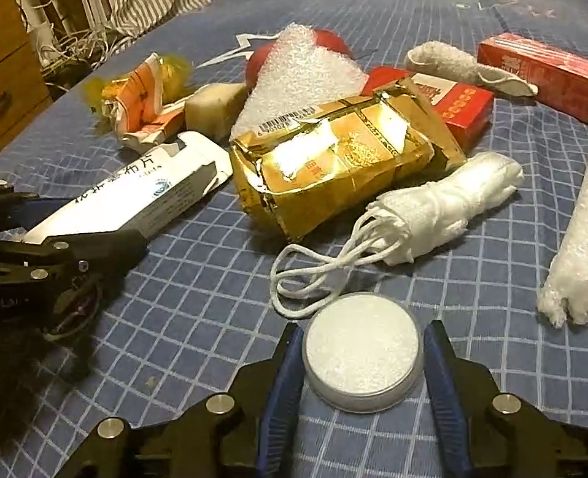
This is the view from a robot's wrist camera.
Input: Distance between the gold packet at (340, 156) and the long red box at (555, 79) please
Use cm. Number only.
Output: 19.4
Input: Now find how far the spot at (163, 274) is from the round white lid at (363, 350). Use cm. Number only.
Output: 10.1
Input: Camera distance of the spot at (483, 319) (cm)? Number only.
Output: 12.1
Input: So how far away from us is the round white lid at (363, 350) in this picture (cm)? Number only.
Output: 11.2
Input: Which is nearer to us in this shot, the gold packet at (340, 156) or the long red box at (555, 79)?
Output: gold packet
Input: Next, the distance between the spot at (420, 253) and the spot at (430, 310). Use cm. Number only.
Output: 2.6
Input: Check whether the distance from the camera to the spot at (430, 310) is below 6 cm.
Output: Nope.
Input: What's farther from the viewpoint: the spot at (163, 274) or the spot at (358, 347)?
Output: spot at (163, 274)
